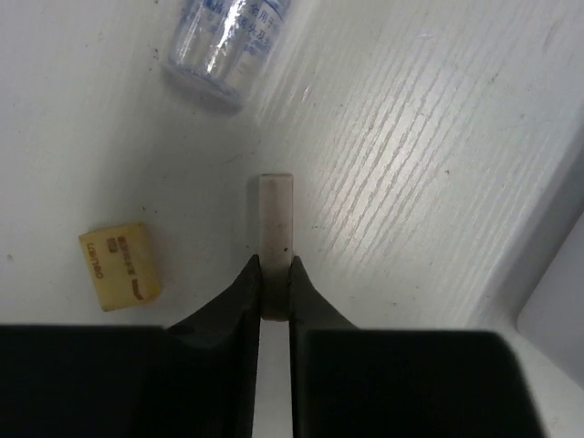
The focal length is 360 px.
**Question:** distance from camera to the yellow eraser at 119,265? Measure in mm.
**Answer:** 138 mm

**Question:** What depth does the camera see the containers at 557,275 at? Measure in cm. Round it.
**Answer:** 14 cm

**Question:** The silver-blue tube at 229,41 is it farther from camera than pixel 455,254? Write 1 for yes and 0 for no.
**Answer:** 0

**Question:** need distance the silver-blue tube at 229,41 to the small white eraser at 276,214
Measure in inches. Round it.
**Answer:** 2 in

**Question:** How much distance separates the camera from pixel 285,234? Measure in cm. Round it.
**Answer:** 13 cm

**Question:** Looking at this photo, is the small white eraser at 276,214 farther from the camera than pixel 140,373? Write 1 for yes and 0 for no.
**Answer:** 1

